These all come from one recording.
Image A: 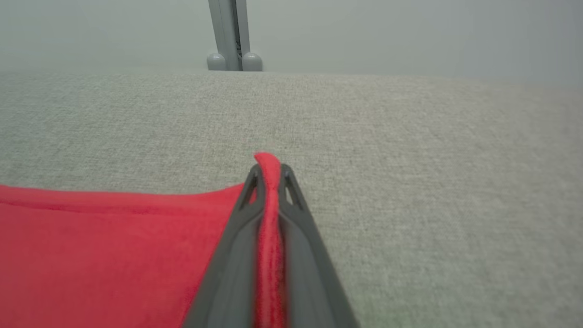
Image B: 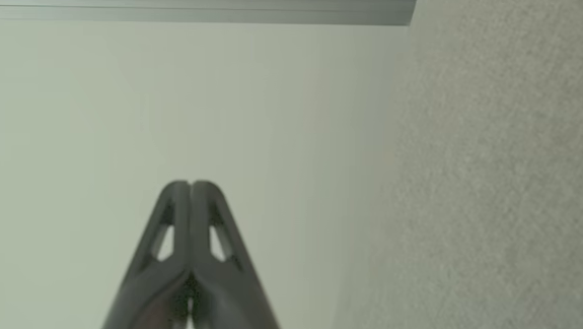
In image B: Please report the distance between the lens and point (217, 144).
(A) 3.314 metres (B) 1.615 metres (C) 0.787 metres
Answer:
C
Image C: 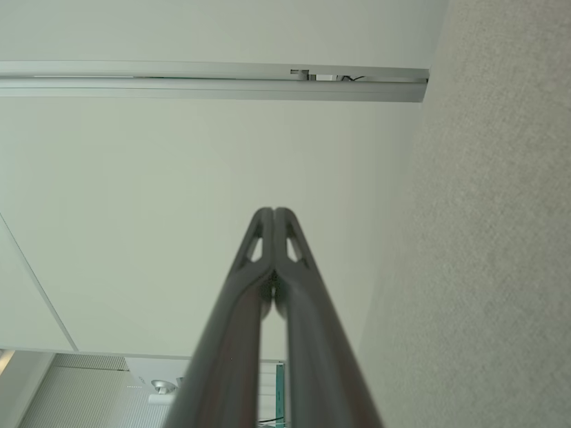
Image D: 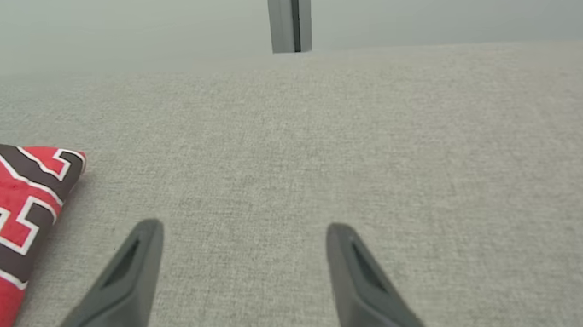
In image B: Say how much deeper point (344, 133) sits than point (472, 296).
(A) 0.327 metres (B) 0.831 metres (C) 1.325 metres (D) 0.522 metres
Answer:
D
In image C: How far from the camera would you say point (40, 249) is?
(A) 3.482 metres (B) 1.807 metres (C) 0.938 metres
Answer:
C
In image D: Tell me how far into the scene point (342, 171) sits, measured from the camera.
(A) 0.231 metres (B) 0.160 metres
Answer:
A
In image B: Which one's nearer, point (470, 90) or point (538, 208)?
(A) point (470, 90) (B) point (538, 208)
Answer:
B
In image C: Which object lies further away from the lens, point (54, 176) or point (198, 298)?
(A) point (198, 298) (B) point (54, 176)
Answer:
A
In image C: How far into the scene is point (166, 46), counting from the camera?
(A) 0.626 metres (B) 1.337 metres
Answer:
A
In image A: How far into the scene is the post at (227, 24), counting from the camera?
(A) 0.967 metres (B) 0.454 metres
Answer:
B
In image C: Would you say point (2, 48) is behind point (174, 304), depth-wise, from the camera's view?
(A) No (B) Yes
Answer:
A
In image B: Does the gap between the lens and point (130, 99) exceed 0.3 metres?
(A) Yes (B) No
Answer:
A
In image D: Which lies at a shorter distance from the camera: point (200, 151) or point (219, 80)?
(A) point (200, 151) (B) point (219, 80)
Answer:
A
